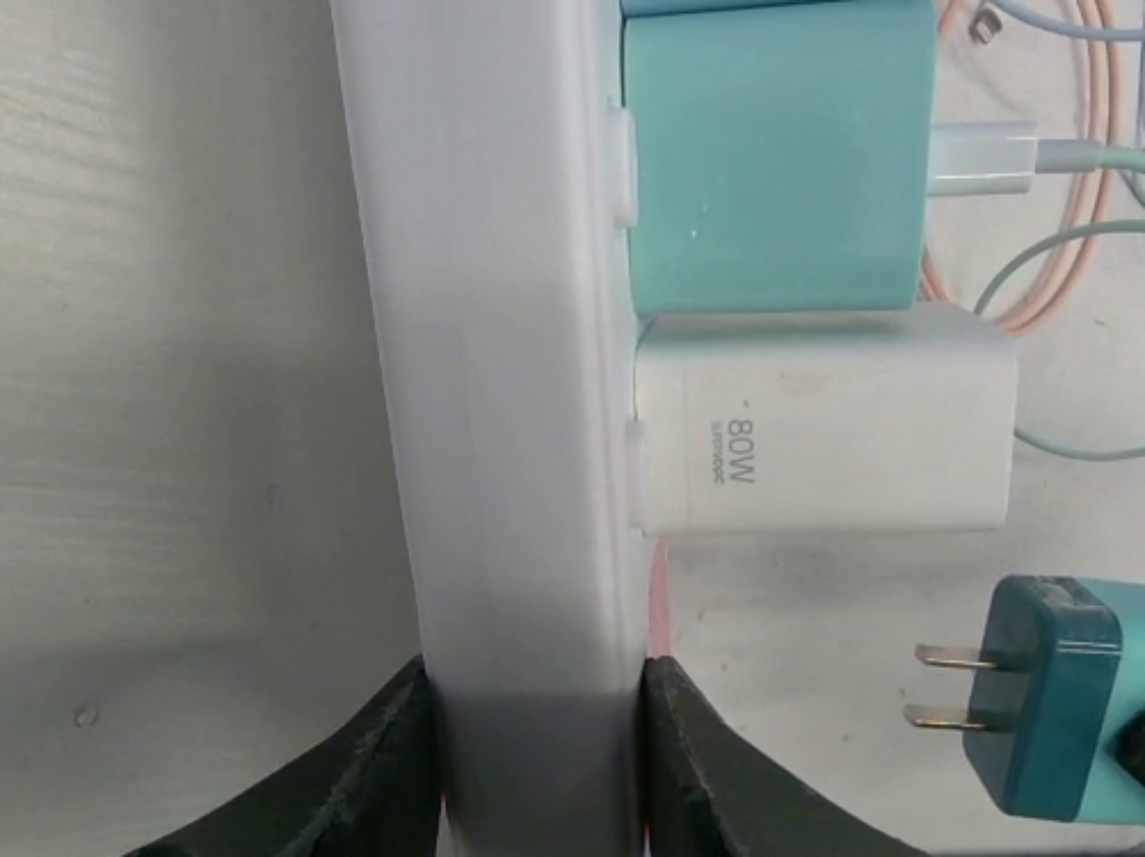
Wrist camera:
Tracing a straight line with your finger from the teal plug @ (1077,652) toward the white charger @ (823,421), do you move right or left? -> left
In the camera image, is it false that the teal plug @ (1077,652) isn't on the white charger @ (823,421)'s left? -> no
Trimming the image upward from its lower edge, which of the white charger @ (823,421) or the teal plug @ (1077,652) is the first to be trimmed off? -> the teal plug
